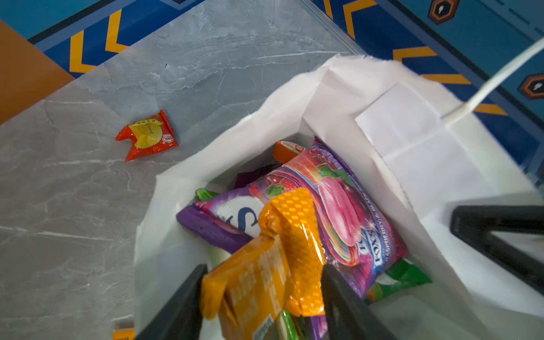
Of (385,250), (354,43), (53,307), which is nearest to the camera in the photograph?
(385,250)

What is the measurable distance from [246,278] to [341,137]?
0.404 feet

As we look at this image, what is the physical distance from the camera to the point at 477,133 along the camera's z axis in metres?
0.097

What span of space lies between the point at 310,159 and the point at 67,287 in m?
0.437

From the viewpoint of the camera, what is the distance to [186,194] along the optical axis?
0.444 ft

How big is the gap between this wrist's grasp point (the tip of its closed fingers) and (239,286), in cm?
2.3

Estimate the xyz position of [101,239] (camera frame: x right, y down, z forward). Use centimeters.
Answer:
(-28.5, 11.9, 33.3)

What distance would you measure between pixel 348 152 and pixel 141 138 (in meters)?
0.344

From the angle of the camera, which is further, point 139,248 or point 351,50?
point 351,50

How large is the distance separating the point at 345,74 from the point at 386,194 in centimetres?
8.8

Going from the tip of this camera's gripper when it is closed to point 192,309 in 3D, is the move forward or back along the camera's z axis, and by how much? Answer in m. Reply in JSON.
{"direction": "back", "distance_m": 0.021}

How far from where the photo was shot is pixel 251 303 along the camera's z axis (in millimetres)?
78

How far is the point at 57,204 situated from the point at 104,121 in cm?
16.4

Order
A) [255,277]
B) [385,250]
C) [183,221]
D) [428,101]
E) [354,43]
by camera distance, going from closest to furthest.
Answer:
[255,277] → [428,101] → [183,221] → [385,250] → [354,43]

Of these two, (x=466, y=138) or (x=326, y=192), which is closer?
(x=466, y=138)

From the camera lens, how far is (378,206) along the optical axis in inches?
6.38

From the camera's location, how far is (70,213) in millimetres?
342

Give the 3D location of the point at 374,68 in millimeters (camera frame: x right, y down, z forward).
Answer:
(63, -53, 111)

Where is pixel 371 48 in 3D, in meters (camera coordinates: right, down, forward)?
(0.274, -0.284, 0.491)

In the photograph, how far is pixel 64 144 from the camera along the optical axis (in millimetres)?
373

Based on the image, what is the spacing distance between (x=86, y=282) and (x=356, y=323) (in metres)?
0.433

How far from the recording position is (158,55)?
43.0 cm

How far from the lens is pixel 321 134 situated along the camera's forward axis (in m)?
0.174

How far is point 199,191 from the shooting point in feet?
0.484

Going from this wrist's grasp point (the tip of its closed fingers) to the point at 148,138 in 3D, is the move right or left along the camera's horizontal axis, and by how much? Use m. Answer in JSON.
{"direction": "left", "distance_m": 0.210}

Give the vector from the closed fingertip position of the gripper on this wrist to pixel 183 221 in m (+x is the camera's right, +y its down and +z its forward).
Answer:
(-0.054, -0.017, 0.033)

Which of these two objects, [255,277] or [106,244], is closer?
[255,277]
